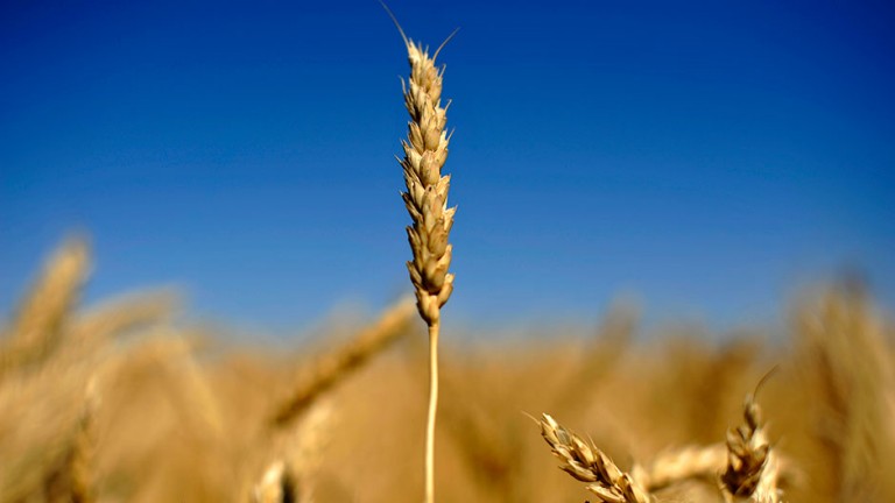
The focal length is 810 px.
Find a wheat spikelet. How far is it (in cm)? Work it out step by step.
Pixel: (428, 184)
Opposite edges: (418, 44), (432, 324)
Span in pixels = sqrt((432 - 418)**2 + (324 - 44)**2) = 280 px
Physical span ~ 8.5 cm
Depth = focal length * physical span / span in pixels = 810 * 8.5 / 280 = 24.6 cm
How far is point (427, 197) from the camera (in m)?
0.24
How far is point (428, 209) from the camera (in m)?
0.24
